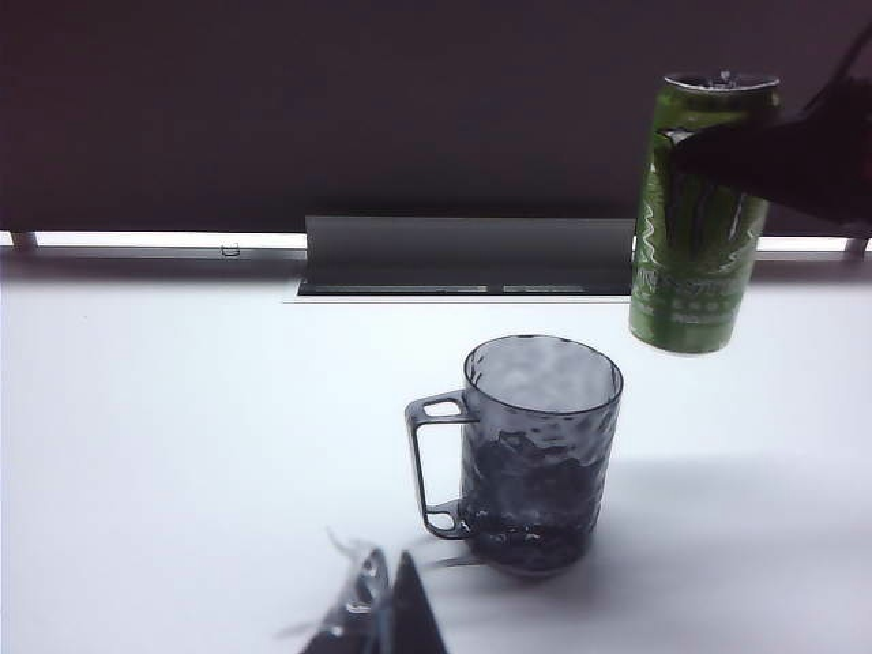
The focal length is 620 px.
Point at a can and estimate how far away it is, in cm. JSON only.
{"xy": [698, 225], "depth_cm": 31.5}
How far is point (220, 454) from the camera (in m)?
0.38
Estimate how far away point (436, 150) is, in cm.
66.9
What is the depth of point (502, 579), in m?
0.30
